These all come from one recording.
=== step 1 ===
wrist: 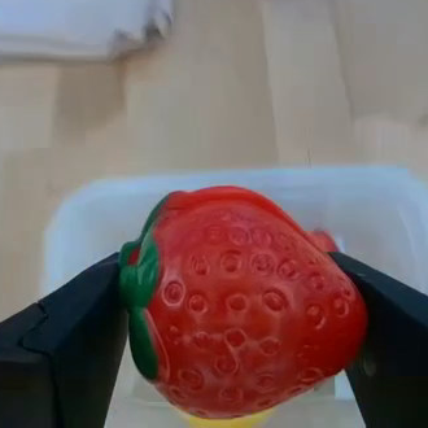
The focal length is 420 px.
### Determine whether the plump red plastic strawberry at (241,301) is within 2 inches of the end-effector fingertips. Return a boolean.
True

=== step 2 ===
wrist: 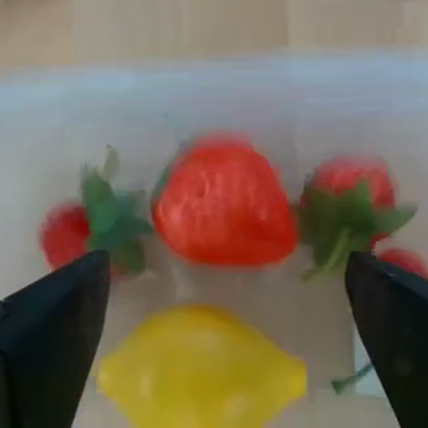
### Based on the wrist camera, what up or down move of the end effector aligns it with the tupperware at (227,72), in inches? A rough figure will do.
It's 2 inches up.

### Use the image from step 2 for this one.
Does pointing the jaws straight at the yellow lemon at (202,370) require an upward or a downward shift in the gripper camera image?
That's a move down.

